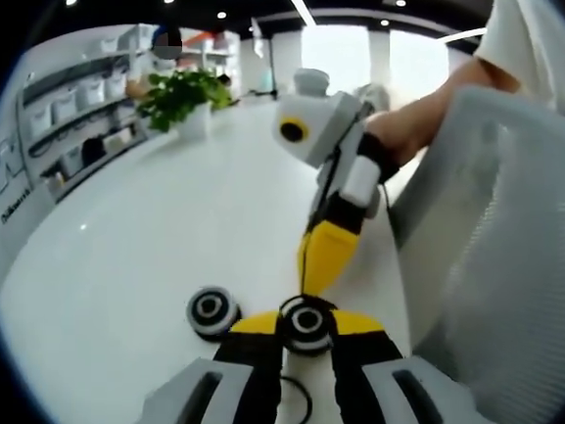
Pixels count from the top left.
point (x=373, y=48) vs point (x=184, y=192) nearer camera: point (x=184, y=192)
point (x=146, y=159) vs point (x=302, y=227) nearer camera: point (x=302, y=227)
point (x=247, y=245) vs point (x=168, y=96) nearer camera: point (x=247, y=245)
